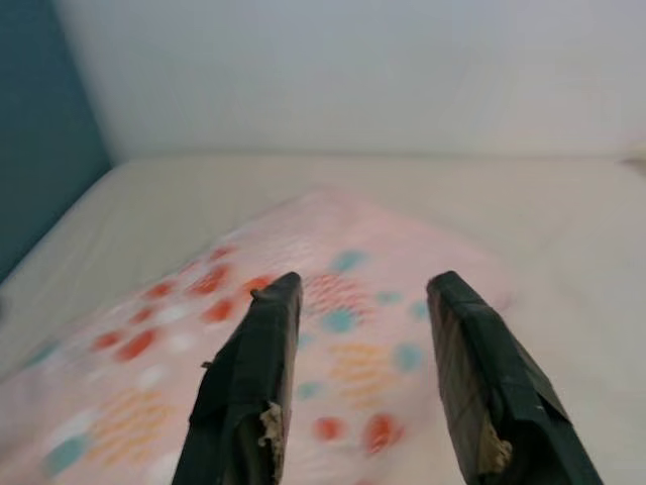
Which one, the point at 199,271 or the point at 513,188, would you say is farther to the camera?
the point at 513,188

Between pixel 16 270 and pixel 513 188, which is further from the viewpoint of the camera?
pixel 513 188

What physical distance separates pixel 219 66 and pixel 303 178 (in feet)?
0.97

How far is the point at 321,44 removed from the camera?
2.750 feet

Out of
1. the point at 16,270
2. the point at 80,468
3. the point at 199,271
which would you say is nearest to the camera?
the point at 80,468

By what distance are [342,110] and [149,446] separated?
30.17 inches

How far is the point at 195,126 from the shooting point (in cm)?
93.2

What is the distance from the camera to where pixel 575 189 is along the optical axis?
838mm

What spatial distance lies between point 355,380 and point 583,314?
400 mm

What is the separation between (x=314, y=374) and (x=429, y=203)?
53.9cm

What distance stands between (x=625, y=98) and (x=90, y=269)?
3.619 ft

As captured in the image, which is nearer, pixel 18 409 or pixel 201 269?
pixel 18 409

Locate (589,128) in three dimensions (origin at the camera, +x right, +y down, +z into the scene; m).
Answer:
(0.589, -0.243, 0.904)

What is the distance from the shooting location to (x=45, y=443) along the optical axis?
0.29 metres

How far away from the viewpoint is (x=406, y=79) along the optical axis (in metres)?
0.86

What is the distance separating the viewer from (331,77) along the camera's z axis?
86.7 centimetres

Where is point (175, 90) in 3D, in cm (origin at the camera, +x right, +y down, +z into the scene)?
(-32.4, -32.3, 89.1)

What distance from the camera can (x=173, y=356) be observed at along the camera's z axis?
0.34m

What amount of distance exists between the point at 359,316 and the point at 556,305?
14.15 inches

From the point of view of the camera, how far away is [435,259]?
17.73 inches

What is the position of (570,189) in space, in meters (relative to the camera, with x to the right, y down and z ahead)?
(0.507, -0.101, 0.838)

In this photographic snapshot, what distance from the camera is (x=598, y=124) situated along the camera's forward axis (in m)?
0.90

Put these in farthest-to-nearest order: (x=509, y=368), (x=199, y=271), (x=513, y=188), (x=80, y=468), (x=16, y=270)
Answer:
1. (x=513, y=188)
2. (x=16, y=270)
3. (x=199, y=271)
4. (x=80, y=468)
5. (x=509, y=368)
